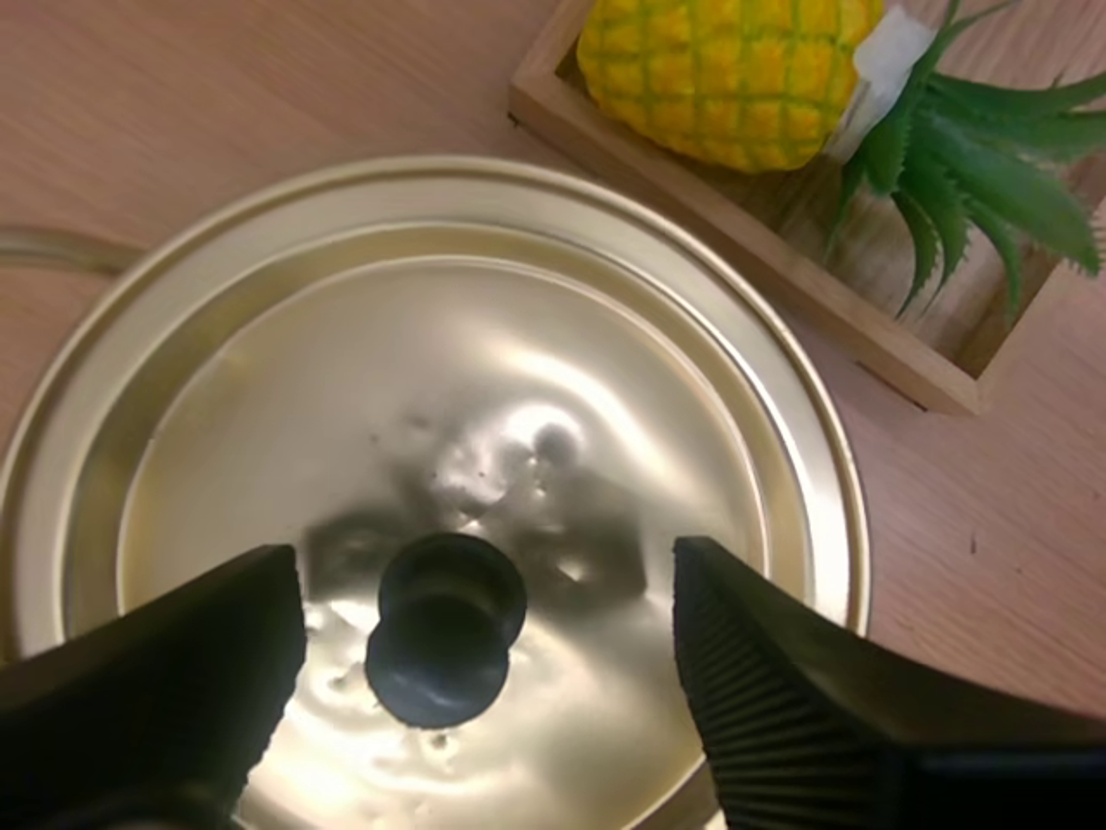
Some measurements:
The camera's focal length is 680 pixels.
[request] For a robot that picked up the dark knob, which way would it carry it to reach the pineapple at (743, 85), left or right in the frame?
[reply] right
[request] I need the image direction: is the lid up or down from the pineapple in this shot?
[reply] down
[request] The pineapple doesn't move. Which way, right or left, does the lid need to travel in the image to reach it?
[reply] right
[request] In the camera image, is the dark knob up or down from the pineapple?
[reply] down
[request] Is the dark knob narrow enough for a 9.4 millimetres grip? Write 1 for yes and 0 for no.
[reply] 0
